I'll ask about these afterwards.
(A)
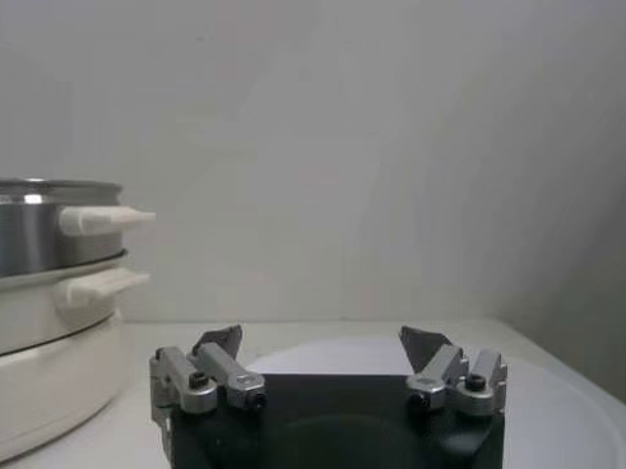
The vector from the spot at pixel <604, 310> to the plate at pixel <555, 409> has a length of 0.45m.
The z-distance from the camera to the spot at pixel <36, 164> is 0.70m.
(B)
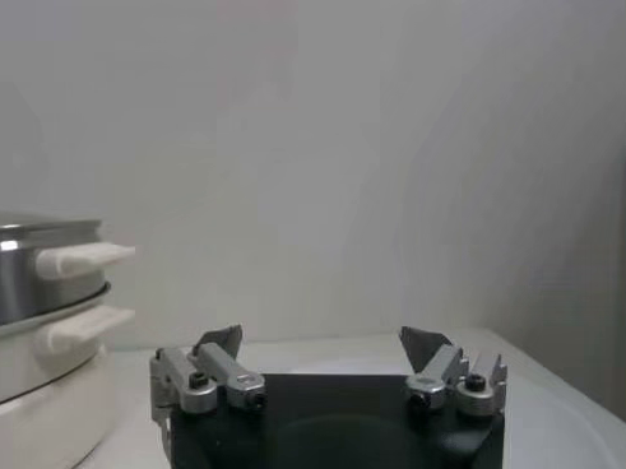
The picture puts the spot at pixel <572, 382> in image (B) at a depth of 0.75m.
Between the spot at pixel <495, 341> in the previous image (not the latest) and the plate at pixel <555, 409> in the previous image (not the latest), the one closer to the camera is the plate at pixel <555, 409> in the previous image (not the latest).
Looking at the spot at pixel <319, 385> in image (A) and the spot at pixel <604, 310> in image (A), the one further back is the spot at pixel <604, 310> in image (A).
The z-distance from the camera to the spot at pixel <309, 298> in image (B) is 0.71m.
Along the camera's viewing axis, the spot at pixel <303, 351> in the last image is 0.63m out.
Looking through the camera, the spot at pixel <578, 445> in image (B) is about 0.34m away.
